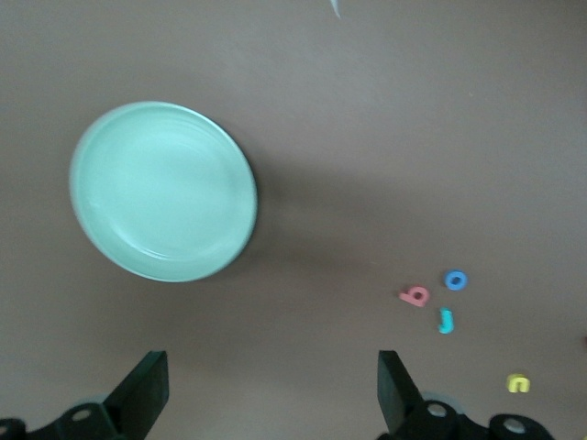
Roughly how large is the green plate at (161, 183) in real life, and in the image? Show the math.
Physical size: about 19.8 cm
Edge pixels: (71, 191), (255, 191)
Size in pixels = 255 - 71 = 184 px
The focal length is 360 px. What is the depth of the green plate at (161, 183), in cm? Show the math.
Depth = focal length * physical size / size in pixels = 360 * 19.8 / 184 = 38.7 cm
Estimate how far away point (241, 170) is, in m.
0.381
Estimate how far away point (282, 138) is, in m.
0.388
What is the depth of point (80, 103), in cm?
37.8
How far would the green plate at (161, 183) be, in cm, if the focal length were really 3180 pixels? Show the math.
Depth = focal length * physical size / size in pixels = 3180 * 19.8 / 184 = 342.2 cm
